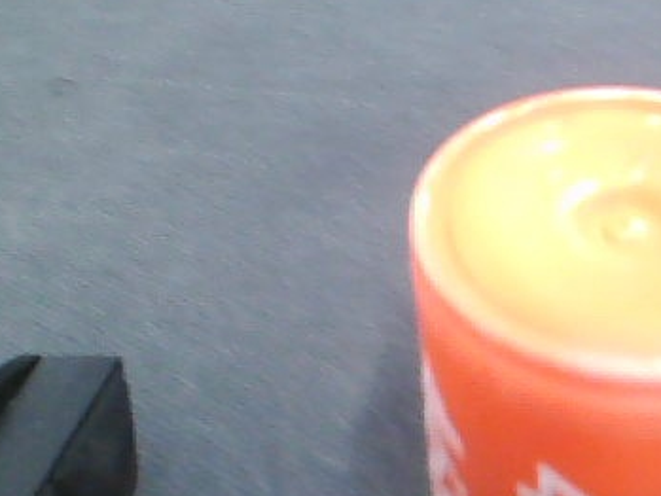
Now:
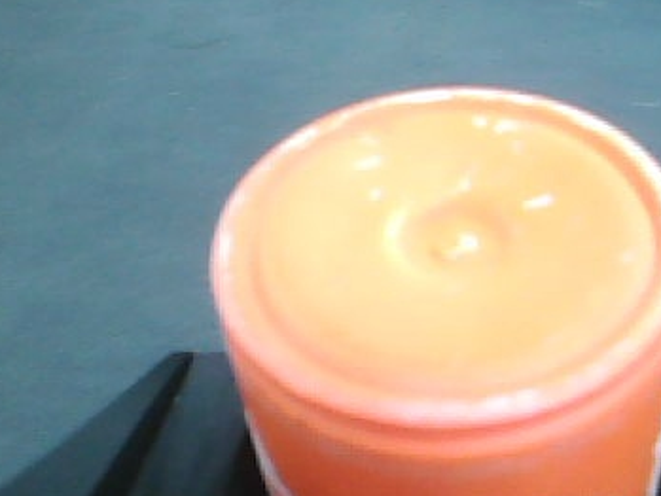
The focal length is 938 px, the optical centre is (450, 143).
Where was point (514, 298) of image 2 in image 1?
moved
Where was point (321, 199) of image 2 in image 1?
moved
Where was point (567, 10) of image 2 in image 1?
out of view
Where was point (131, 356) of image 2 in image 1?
[257, 43]
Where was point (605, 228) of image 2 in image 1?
moved
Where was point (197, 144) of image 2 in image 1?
out of view
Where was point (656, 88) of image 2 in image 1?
out of view
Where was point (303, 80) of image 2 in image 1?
out of view
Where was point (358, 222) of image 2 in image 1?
moved
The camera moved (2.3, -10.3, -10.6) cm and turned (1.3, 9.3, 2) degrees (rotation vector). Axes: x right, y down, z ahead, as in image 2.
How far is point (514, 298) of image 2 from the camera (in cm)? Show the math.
In image 1: it moved, so can't triangulate
Estimated depth ≈ 8.8 cm
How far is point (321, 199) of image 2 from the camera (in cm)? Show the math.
In image 1: it moved, so can't triangulate
Estimated depth ≈ 9.8 cm
